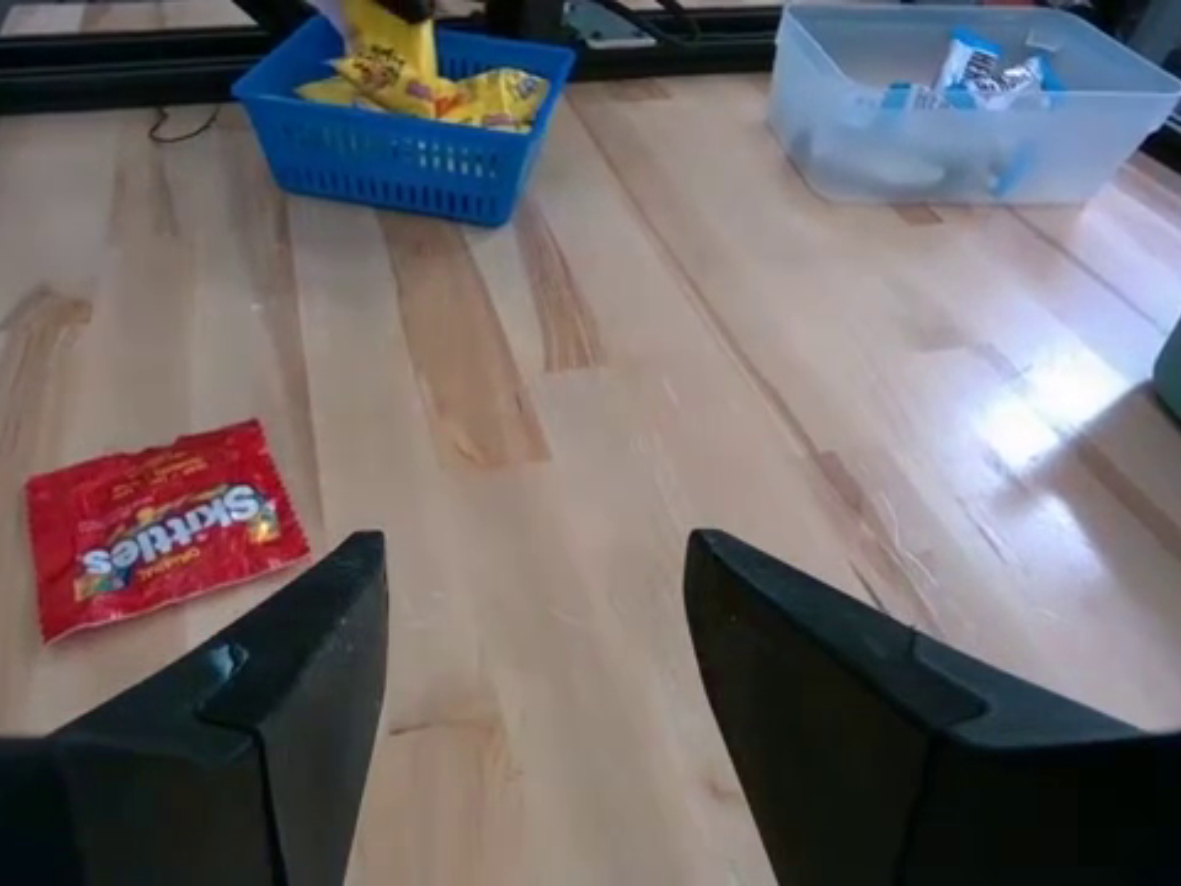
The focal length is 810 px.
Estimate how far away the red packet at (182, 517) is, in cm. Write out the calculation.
Real size ≈ 8.2 cm
Opposite edges: (36, 561), (284, 488)
Size in the image = √((284 − 36)² + (561 − 488)²) = 259 px
Depth = focal length × real size ÷ size in the image = 810 × 8.2 ÷ 259 = 25.6 cm
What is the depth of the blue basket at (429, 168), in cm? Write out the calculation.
Real size ≈ 15.2 cm
Opposite edges: (233, 93), (542, 139)
Size in the image = √((542 − 233)² + (139 − 93)²) = 312 px
Depth = focal length × real size ÷ size in the image = 810 × 15.2 ÷ 312 = 39.5 cm
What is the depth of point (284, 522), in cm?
27.1
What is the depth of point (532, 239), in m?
0.407
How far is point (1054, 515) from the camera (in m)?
0.294
